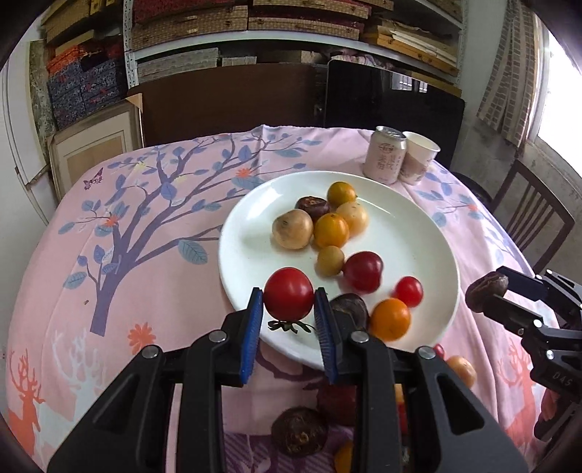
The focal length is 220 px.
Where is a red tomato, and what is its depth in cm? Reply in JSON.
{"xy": [288, 293], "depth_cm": 11.6}
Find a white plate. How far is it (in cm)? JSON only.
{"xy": [418, 233], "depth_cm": 25.2}
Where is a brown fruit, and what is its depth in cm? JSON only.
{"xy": [300, 431], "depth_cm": 11.0}
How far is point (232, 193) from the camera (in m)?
0.316
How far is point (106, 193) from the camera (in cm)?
30.7
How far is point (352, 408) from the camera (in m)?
0.115
